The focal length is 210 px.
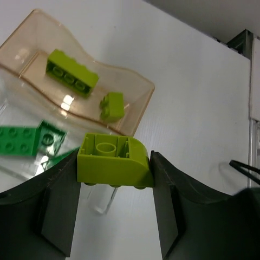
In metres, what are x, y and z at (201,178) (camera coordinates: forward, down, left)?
(0.332, 0.076, -0.112)

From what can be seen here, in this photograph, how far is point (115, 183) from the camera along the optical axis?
0.426ft

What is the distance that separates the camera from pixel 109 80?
309 millimetres

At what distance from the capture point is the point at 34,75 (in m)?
0.271

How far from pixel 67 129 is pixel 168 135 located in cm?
15.1

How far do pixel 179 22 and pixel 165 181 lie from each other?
387 mm

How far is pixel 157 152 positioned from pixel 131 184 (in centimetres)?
2.7

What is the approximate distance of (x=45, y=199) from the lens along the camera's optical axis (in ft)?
0.268

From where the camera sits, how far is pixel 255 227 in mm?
36

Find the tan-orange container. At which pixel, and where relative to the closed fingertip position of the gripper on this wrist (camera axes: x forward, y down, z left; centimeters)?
(140, 103), offset (12.3, -5.2, -2.3)

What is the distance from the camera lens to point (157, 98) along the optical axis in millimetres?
337

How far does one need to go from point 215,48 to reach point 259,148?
0.678ft

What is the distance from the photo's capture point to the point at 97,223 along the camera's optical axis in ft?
0.844

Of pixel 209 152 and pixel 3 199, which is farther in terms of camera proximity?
pixel 209 152

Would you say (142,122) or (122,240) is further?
(142,122)

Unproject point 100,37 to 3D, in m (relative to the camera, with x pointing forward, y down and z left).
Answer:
(0.324, -0.142, 0.045)

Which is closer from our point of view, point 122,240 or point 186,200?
point 186,200

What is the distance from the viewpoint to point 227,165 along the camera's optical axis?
0.358 metres

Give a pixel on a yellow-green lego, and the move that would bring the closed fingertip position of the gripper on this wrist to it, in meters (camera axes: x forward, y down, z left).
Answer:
(113, 160), offset (-0.025, -0.001, 0.000)
